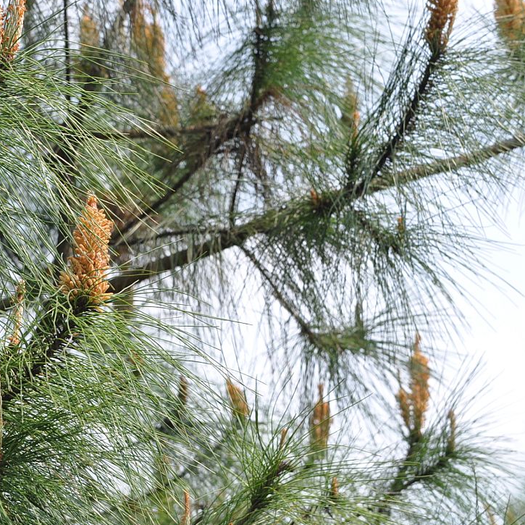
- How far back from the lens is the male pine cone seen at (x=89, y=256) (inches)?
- 37.7 inches
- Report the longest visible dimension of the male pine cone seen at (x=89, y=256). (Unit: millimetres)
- 67 millimetres
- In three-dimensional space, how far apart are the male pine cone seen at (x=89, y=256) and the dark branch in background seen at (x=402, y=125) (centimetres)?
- 55.6 centimetres
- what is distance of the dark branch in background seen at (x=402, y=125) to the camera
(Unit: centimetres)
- 140.3 centimetres
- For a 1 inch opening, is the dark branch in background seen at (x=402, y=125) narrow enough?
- yes
